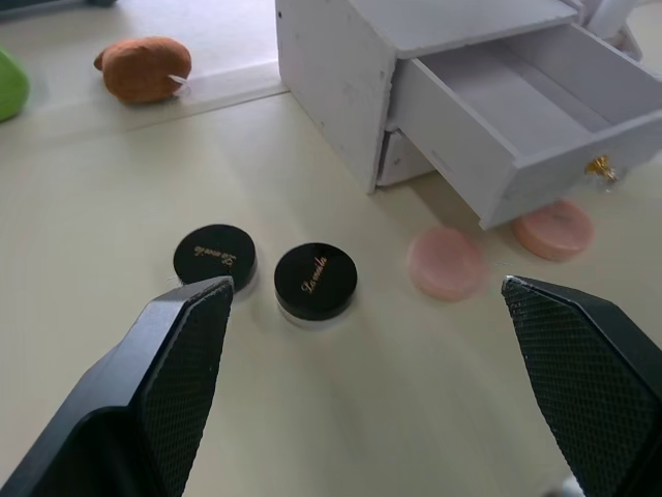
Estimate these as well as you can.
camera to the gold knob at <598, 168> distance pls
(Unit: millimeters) Roughly 239 millimeters from the viewpoint.
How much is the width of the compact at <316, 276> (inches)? Maybe 2 inches.
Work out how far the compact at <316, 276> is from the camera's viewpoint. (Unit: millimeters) That's 263 millimeters.
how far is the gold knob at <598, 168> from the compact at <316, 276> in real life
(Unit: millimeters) Just about 183 millimeters.
